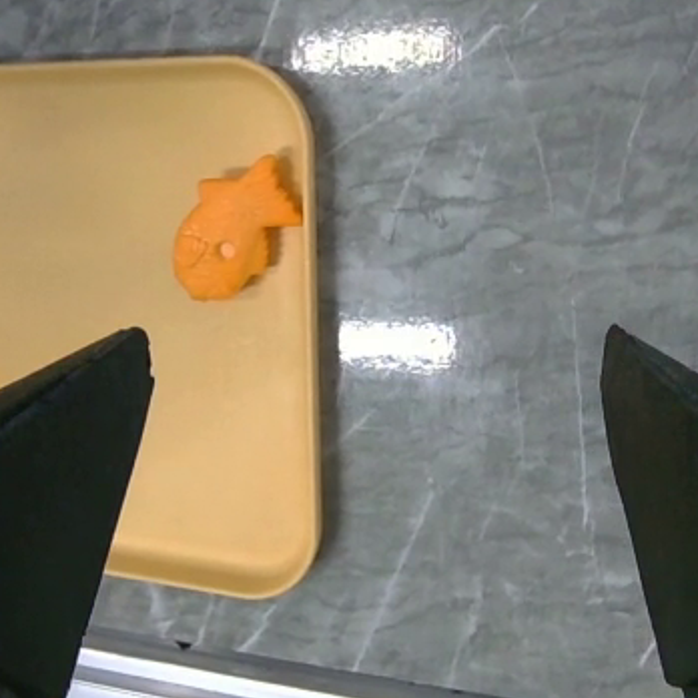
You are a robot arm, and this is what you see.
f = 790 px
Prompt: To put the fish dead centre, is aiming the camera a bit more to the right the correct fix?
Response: no

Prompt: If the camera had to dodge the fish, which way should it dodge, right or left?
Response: right

